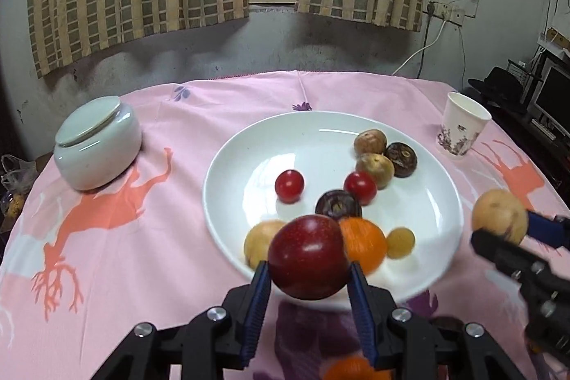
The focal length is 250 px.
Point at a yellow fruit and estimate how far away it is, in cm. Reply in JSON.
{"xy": [259, 244], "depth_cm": 17.0}
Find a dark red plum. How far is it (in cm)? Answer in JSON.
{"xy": [307, 257], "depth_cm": 10.2}
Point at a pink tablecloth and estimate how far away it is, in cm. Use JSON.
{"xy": [144, 254], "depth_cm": 19.1}
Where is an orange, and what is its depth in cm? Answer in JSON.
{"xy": [363, 244], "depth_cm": 17.4}
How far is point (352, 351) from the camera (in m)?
0.157
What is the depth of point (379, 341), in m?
0.069
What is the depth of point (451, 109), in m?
0.286
